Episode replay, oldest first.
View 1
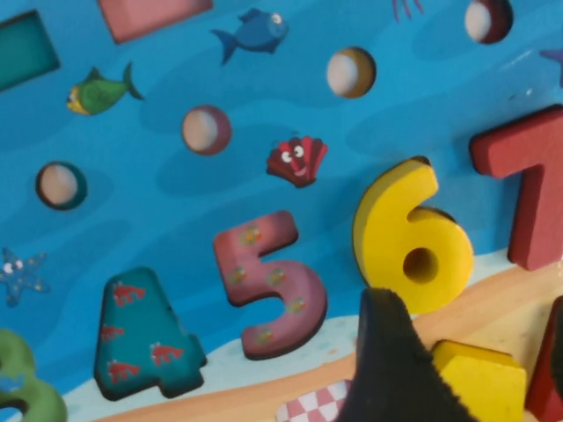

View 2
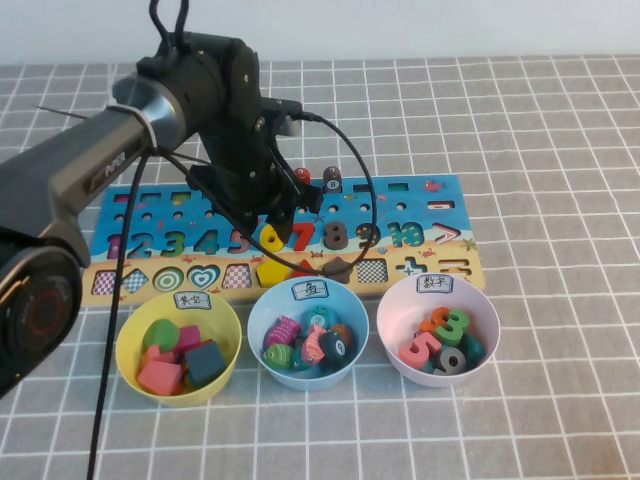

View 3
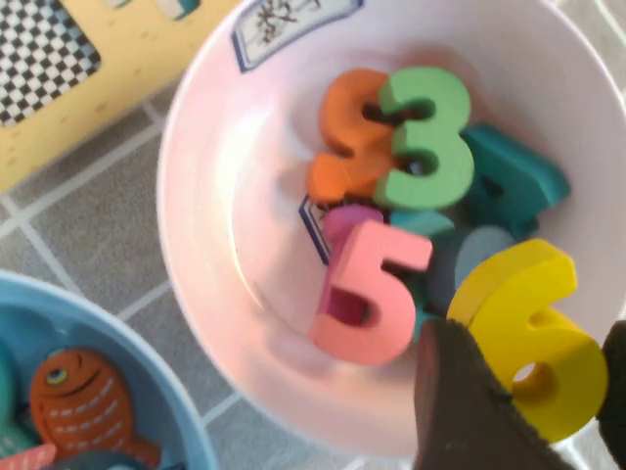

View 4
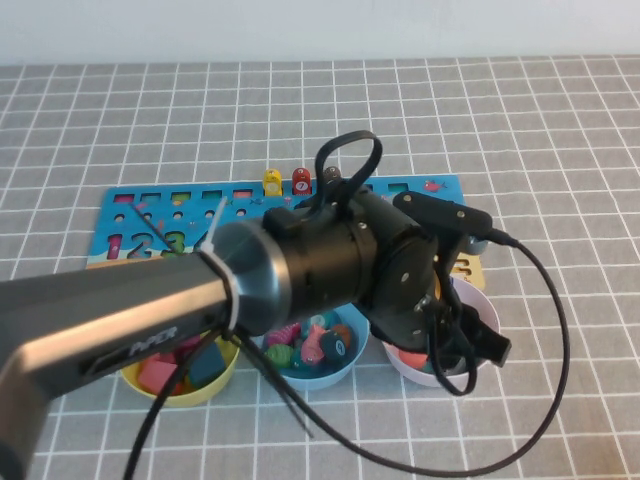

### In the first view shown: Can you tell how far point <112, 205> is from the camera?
13.7 cm

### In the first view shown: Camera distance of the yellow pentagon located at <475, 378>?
14.9 cm

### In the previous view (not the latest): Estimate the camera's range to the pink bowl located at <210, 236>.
15.9 cm

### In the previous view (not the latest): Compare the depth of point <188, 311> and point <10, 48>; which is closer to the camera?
point <188, 311>

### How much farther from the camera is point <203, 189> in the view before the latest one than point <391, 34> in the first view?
2.2 cm

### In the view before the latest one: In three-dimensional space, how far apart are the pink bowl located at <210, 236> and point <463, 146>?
7.1 cm

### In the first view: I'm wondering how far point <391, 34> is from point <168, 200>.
7.0 cm

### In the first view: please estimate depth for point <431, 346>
15.3 cm

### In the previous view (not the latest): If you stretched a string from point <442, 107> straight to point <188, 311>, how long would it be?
8.4 cm

